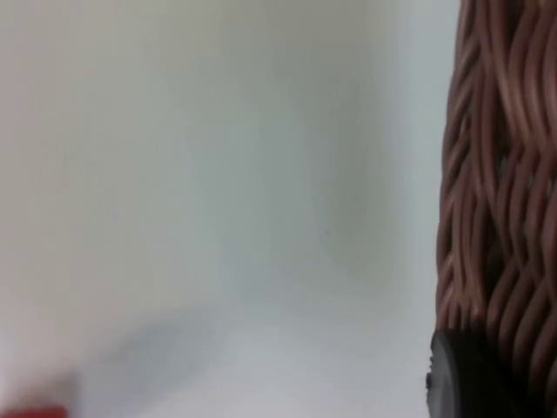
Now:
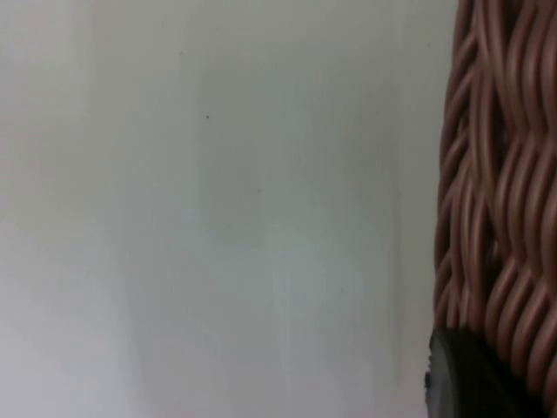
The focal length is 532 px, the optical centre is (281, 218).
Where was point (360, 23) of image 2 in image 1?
[330, 367]
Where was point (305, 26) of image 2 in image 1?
[296, 392]
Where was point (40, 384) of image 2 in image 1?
out of view
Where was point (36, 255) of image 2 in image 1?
out of view
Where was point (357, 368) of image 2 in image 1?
out of view
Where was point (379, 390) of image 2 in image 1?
out of view
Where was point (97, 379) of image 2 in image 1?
out of view
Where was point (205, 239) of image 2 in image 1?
out of view
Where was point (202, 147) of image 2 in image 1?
out of view
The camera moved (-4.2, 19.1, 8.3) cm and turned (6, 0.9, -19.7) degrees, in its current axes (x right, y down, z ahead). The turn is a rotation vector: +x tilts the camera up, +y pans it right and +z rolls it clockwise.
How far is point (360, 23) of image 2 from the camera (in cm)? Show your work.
Same point in image 1: (330, 367)
Lens distortion: small
Corrected for the turn = (330, 367) rotated by (-6, -0.9, 19.7) degrees = (259, 435)
Disparity in y = 435 - 23 = 412 px
Pixels from centre = 435 - 218 = 217 px
Depth = (focal length × move down - pixels from centre × move ahead) / disparity = (532 × 19.1 - 217 × 8.3) / 412 = (10161.2 - 1801.1) / 412 = 8360.1 / 412 = 20.3 cm
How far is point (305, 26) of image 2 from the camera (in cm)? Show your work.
Same point in image 1: (296, 392)
Lens distortion: small
Corrected for the turn = (296, 392) rotated by (-6, -0.9, 19.7) degrees = (216, 448)
Disparity in y = 448 - 26 = 422 px
Pixels from centre = 448 - 218 = 230 px
Depth = (focal length × move down - pixels from centre × move ahead) / disparity = (532 × 19.1 - 230 × 8.3) / 422 = (10161.2 - 1909) / 422 = 8252.2 / 422 = 19.6 cm
